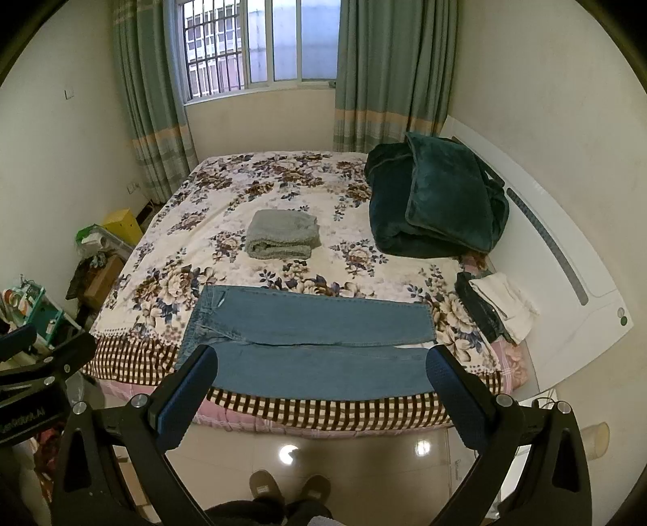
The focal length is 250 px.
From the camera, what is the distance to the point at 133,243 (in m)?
1.64

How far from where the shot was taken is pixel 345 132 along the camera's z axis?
1706 millimetres

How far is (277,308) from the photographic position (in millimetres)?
863

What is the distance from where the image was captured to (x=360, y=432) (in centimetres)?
65.4

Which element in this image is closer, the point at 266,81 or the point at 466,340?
the point at 466,340

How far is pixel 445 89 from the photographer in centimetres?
133.1

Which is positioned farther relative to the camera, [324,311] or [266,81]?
[266,81]

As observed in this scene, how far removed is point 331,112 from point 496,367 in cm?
194.1

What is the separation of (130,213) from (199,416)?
5.894 feet

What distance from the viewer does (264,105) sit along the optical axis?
5.262ft

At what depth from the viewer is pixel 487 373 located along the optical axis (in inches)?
26.93

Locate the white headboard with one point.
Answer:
(566, 283)

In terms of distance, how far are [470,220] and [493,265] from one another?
383 mm

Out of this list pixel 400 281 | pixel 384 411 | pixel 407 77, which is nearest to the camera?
pixel 384 411

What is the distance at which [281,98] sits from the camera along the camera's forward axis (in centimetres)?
156.0

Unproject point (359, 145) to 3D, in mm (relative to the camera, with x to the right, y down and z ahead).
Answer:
(319, -1038, 1817)

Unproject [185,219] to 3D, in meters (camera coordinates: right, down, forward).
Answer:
(-0.746, -0.298, 1.211)

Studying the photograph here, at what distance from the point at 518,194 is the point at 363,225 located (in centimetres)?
81.1
